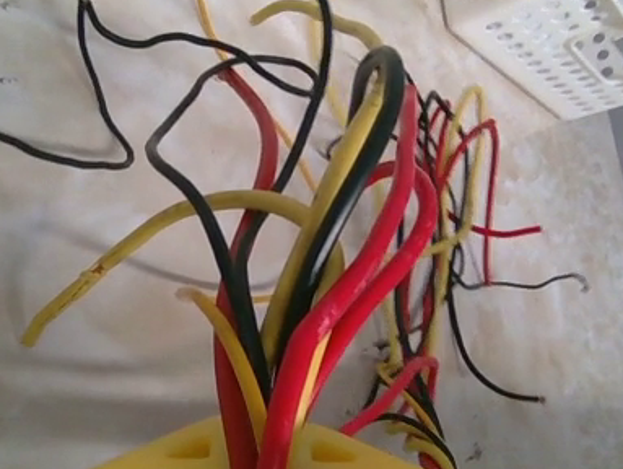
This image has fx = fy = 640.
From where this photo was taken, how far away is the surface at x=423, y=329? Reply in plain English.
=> 26.5 centimeters, roughly.
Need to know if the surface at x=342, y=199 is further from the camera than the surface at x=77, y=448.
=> no
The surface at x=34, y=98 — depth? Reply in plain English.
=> About 14.8 centimeters from the camera.
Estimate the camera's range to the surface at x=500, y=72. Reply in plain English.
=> 42.5 centimeters from the camera.
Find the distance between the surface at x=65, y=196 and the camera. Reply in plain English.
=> It's about 14.9 centimeters away.
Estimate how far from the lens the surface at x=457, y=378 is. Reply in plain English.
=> Estimated at 28.2 centimeters.
